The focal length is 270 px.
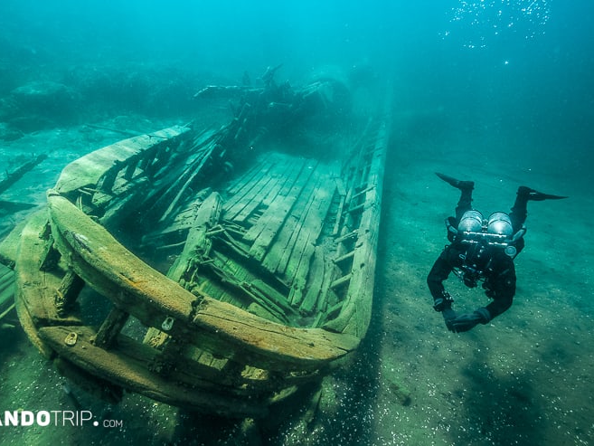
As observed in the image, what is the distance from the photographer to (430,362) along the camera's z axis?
4313 mm

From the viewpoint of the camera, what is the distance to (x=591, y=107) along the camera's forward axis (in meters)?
32.8

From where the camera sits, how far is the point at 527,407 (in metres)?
3.84

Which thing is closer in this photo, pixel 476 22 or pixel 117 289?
pixel 117 289

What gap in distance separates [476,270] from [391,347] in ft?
5.99

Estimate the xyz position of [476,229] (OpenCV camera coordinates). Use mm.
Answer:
(2486, 88, 3819)

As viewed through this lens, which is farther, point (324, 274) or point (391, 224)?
point (391, 224)

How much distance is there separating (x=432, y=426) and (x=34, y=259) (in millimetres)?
4792

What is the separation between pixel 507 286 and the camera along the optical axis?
340 centimetres

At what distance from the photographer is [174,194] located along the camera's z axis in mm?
5691

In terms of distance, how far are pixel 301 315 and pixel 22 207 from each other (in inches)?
309

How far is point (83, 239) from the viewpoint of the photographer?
1.71 m

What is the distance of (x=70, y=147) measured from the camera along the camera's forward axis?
420 inches

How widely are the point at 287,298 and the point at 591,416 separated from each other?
4414mm

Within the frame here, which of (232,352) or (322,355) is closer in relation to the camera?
(232,352)

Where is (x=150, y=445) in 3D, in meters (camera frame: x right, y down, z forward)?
(-1.54, 2.33, 2.74)

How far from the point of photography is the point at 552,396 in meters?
4.02

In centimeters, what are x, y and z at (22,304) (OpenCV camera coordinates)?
(-215, 63, 200)

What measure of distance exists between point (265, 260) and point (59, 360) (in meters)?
2.98

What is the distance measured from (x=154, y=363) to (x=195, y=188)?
527 cm

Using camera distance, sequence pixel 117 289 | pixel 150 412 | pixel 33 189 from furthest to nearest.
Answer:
pixel 33 189 → pixel 150 412 → pixel 117 289

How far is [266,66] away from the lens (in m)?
31.2

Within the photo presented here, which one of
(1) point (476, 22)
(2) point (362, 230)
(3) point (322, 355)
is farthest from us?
(1) point (476, 22)
